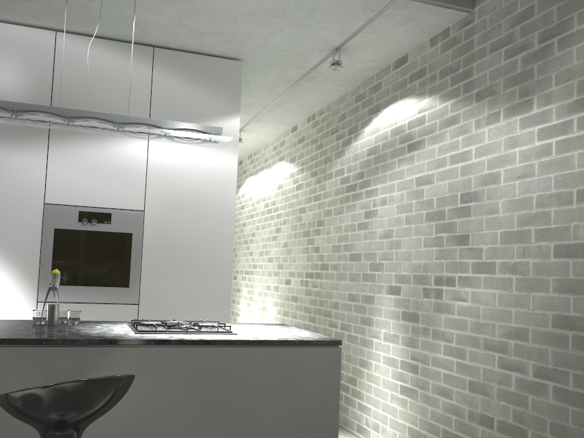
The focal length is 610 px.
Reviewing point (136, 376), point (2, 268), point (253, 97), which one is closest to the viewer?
point (136, 376)

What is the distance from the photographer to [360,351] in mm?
4974

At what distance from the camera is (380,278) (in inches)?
187

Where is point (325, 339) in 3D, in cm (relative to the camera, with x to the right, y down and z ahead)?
(16, 59, 297)

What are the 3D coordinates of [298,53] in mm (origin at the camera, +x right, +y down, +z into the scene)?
(47, -1280, 4732)

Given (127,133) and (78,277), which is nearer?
(127,133)

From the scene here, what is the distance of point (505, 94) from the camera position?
3488 millimetres

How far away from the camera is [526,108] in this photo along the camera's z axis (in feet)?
10.9

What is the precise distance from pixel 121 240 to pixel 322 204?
7.22 ft

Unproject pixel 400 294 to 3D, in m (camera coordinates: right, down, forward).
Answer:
(0.80, 0.55, 4.43)

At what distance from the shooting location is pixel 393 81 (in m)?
4.80

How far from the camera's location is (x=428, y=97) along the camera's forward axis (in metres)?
4.28

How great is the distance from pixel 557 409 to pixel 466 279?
0.97 m

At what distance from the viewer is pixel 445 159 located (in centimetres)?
402

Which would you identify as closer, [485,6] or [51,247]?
[485,6]

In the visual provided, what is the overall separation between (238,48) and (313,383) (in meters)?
2.80

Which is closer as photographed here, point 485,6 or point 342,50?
point 485,6

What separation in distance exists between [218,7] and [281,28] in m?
0.50

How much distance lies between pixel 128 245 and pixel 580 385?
312 centimetres

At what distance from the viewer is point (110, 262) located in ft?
14.6

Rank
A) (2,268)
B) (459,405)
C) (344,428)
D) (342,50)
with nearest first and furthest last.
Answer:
(459,405), (2,268), (342,50), (344,428)

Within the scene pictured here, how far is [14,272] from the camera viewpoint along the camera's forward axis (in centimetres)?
422

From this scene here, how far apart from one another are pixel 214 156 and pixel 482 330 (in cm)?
241
